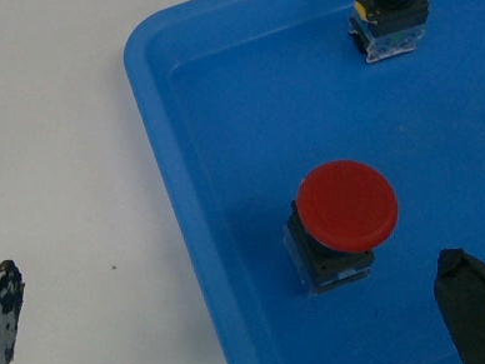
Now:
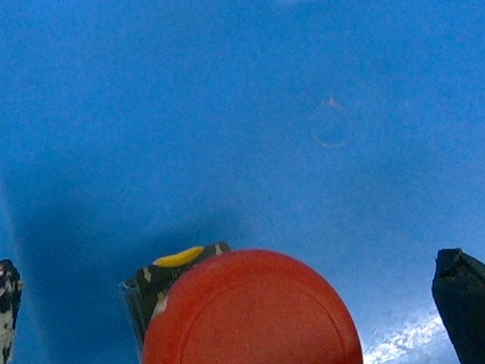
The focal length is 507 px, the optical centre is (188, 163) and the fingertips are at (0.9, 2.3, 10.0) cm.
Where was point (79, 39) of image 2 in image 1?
[247, 114]
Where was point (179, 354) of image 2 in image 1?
[314, 195]
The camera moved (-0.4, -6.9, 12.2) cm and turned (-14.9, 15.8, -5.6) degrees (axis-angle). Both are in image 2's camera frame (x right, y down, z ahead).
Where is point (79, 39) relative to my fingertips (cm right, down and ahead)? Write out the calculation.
In image 1: (247, 114)
Lens distortion: small
Without the rotation = (247, 114) rotated by (14.9, -15.8, 5.6) degrees = (117, -28)
Disparity in y = -28 - 39 = -67 px
Pixels from centre = -28 - 163 = -191 px
Depth = (focal length · move down - pixels from centre · move ahead) / disparity = (507 · (-6.9) - (-191) · 12.2) / (-67) = (-3498.3 - (-2330.2)) / (-67) = -1168.1 / (-67) = 17.4 cm
Right of the camera = (x - centre x) · depth / focal length = (79 - 188) · 17.4 / 507 = -3.7 cm
Down from the camera = (y - centre y) · depth / focal length = (39 - 163) · 17.4 / 507 = -4.3 cm
Offset = (right, down, depth) - fingertips = (-3.7, -4.3, 17.4) - (0.9, 2.3, 10.0) = (-4.6, -6.6, 7.4) cm
Between the fingers? no
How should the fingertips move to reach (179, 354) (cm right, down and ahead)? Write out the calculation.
In image 1: (314, 195)
Lens distortion: small
Without the rotation = (314, 195) rotated by (14.9, -15.8, 5.6) degrees = (175, 67)
Disparity in y = 67 - 354 = -287 px
Pixels from centre = 67 - 163 = -96 px
Depth = (focal length · move down - pixels from centre · move ahead) / disparity = (507 · (-6.9) - (-96) · 12.2) / (-287) = (-3498.3 - (-1171.2)) / (-287) = -2327.1 / (-287) = 8.1 cm
Right of the camera = (x - centre x) · depth / focal length = (179 - 188) · 8.1 / 507 = -0.1 cm
Down from the camera = (y - centre y) · depth / focal length = (354 - 163) · 8.1 / 507 = 3.1 cm
Offset = (right, down, depth) - fingertips = (-0.1, 3.1, 8.1) - (0.9, 2.3, 10.0) = (-1.0, 0.8, -1.9) cm
Between the fingers? yes
